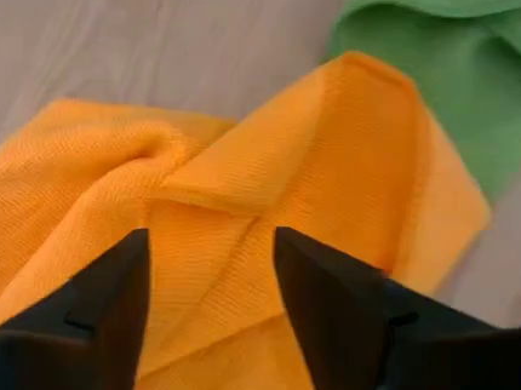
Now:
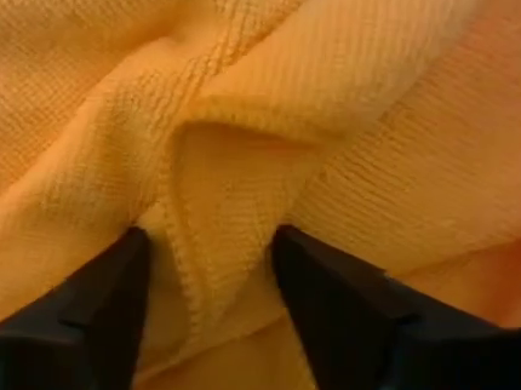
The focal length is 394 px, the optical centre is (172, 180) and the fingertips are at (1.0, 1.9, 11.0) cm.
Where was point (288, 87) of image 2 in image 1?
[214, 180]
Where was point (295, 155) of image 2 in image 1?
[226, 222]
